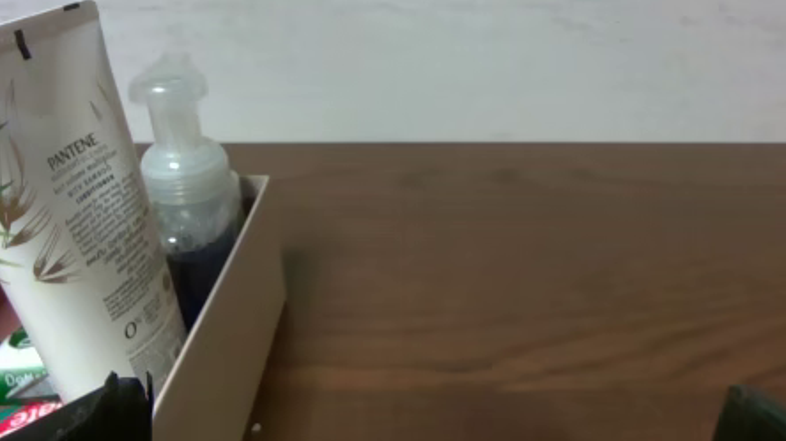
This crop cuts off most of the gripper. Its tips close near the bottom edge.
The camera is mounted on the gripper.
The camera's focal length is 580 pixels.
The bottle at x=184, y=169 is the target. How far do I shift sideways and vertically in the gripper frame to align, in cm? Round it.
left by 12, then down by 2
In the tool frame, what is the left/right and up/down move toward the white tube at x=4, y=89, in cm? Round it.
left by 12, then up by 4
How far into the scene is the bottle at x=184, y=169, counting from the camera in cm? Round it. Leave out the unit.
28
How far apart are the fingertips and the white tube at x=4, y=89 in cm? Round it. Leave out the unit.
15
